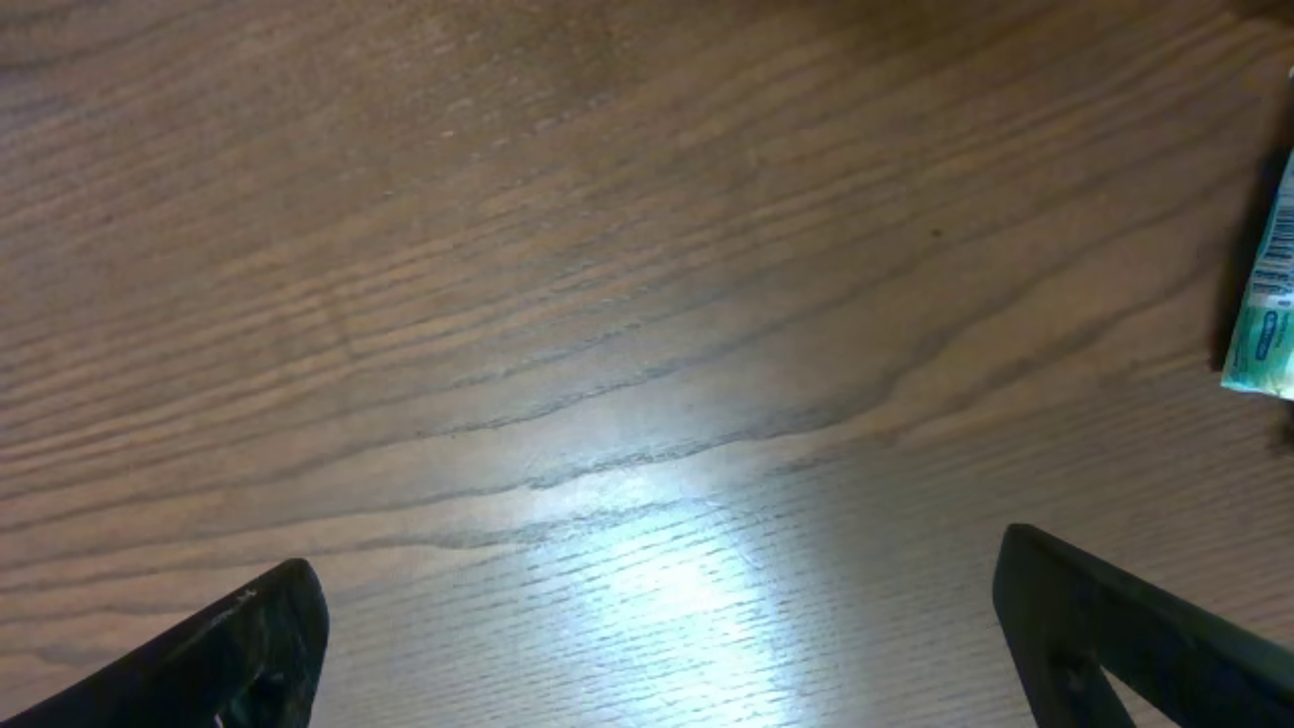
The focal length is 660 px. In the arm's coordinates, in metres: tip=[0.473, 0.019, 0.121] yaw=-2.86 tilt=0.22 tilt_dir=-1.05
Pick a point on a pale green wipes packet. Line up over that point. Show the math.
Pale green wipes packet: at (1260, 367)
Spot straight below the gripper: (662, 382)
Offset right in the picture ≈ 0.181 m
Offset up in the picture ≈ 0.012 m
Picture right, in the arm's axes = (cos(yaw), sin(yaw)) = (cos(-2.86), sin(-2.86)) = (-0.961, -0.278)
Picture up, in the arm's axes = (-sin(yaw), cos(yaw)) = (0.278, -0.961)
Move = offset right × picture right + offset up × picture up = 0.181 × (-0.961, -0.278) + 0.012 × (0.278, -0.961) = (-0.171, -0.062) m
Goal = tip + move = (0.473, 0.019) + (-0.171, -0.062) = (0.302, -0.043) m
Distance to move = √((-0.171)² + (-0.062)²) = 0.182 m
Lined up before moving (within 0.02 m)? 0.182 ≥ 0.02, so no
